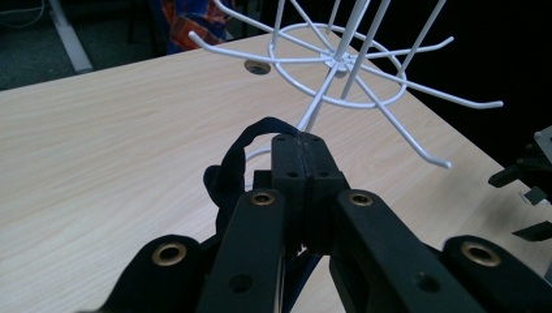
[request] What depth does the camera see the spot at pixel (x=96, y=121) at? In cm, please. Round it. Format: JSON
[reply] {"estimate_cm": 37}
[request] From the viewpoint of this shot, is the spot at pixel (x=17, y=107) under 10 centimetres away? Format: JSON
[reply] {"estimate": false}
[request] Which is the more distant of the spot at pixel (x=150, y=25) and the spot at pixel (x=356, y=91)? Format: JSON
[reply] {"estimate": "spot at pixel (x=150, y=25)"}
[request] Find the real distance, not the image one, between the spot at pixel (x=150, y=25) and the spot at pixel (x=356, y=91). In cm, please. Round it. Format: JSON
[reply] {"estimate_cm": 90}
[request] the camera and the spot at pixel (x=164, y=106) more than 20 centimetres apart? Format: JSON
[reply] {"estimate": true}
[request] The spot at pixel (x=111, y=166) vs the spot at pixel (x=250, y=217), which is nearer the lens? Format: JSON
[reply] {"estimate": "spot at pixel (x=250, y=217)"}
